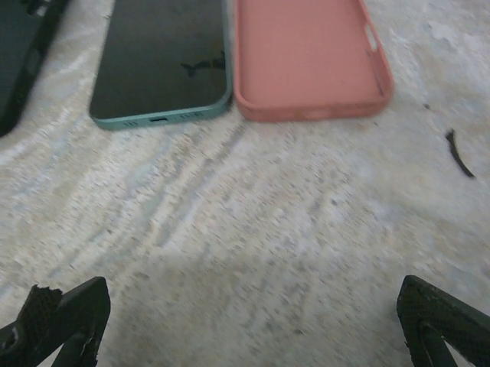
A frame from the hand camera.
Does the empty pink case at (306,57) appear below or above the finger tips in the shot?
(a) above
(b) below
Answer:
a
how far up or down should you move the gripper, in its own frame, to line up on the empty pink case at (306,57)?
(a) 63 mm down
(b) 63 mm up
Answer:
b
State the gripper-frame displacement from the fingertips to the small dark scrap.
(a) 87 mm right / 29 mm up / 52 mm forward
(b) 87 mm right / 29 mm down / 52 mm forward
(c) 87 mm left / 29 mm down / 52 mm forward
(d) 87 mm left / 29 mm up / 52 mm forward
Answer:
a
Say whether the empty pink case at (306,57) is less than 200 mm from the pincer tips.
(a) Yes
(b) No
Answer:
a
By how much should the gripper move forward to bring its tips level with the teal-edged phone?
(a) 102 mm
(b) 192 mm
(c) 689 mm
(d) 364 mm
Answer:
a
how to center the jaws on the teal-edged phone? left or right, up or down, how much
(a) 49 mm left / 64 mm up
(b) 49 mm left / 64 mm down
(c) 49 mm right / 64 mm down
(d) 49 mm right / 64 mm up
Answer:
a
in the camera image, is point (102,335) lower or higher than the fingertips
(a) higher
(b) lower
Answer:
b
